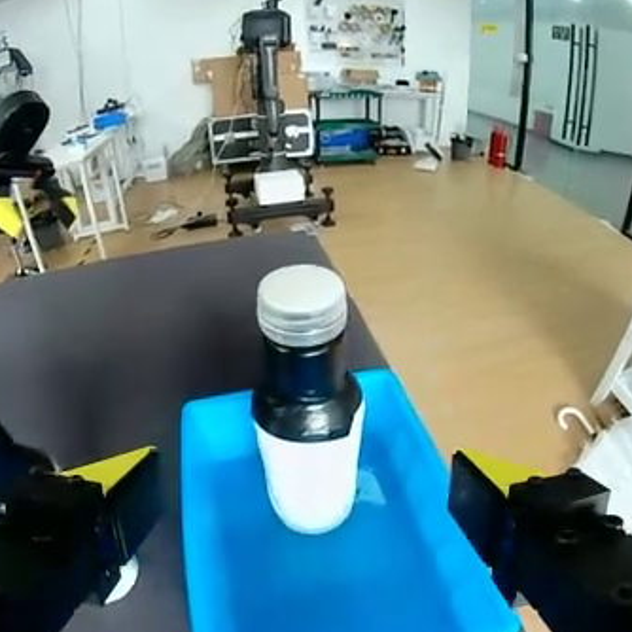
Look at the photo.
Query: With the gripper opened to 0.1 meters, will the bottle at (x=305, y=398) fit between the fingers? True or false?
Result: true
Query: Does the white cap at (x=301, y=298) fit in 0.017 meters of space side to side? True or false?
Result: false
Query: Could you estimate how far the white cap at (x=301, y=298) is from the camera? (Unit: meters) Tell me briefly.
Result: 0.169 meters from the camera.
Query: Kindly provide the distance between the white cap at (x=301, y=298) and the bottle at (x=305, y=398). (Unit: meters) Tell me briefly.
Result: About 0.052 meters.
